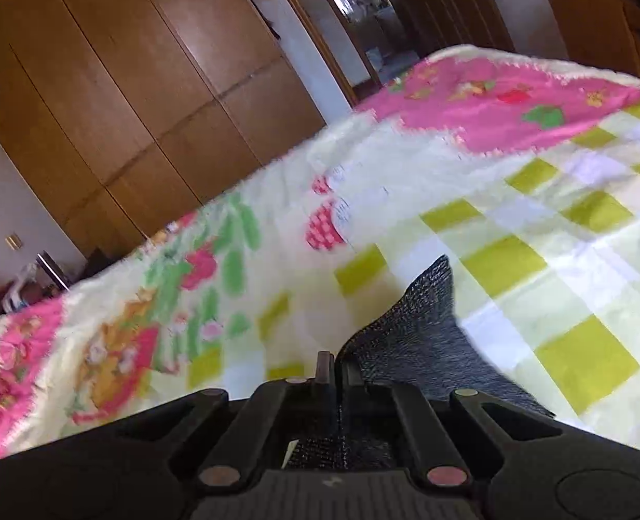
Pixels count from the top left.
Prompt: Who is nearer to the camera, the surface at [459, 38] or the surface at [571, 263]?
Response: surface at [571, 263]

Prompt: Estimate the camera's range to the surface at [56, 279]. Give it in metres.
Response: 1.45

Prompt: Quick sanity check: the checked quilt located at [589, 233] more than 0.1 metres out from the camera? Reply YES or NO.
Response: YES

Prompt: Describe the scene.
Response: A black gripper holds a piece of dark fabric above a surface covered in colorful printed cloth. The cloth has green and white checks, pink areas and cartoon-like designs. Brown wooden panels and a doorway are visible in the background, and the view is tilted.

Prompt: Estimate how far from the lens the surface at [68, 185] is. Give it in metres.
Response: 1.90

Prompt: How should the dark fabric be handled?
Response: Keep a gentle but secure pinch on it and move slowly so it doesn't slip or snag on the cloth below.

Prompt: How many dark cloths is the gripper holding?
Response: The gripper is holding one dark cloth.

